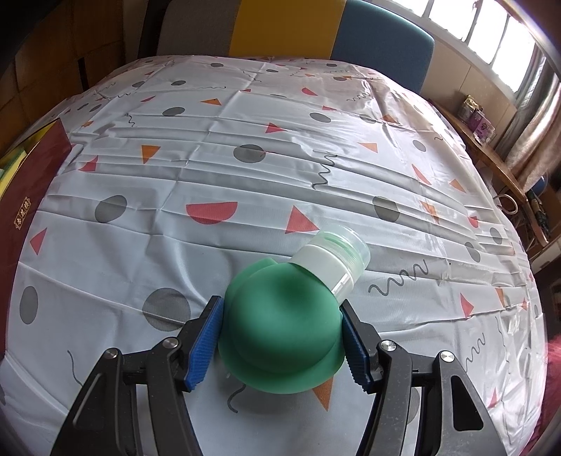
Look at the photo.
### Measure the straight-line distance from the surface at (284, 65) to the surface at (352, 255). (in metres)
Somewhere around 0.595 m.

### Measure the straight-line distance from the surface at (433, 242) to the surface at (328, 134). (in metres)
Somewhere around 0.171 m.

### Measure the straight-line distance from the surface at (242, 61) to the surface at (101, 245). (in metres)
Somewhere around 0.541 m.

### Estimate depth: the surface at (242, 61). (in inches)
Estimated at 15.4 in.

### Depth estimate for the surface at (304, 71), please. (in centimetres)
Approximately 40.8 cm.

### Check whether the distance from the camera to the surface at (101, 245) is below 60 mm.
No

